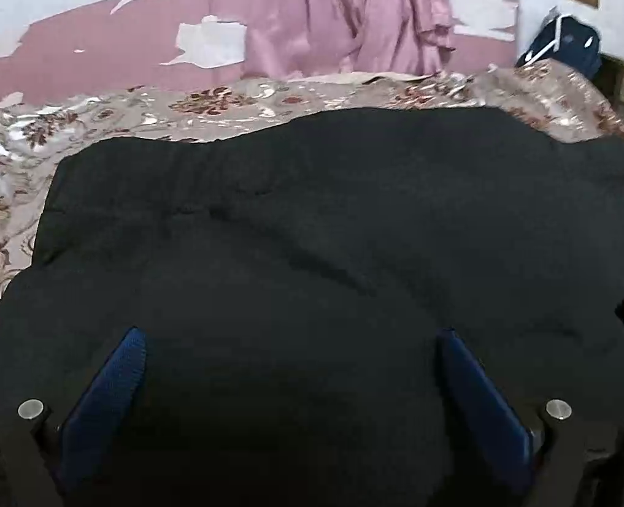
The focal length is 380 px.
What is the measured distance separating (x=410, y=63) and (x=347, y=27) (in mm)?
242

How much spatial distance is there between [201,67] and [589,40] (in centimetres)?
139.5

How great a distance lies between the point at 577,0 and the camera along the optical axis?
3.562ft

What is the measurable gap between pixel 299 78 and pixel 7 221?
935mm

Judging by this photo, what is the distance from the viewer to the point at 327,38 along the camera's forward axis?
1.040 meters

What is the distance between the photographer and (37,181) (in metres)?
0.572

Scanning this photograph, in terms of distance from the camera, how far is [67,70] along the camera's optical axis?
0.932 metres

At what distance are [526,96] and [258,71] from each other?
877 millimetres

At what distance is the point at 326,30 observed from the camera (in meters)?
1.020

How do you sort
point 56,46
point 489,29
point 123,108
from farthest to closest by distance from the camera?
point 489,29, point 56,46, point 123,108

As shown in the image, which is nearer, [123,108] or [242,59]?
[123,108]

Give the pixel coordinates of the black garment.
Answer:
(329,240)

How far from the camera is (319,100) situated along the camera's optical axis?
31.66 inches

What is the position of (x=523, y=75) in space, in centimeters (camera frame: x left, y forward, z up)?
(-73.3, 103.7, 58.6)

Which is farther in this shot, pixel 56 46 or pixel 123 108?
pixel 56 46

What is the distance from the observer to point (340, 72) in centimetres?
110.8

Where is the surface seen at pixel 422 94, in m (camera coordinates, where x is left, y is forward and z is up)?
(-0.272, 0.831, 0.380)

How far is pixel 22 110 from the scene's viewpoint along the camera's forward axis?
78.2cm
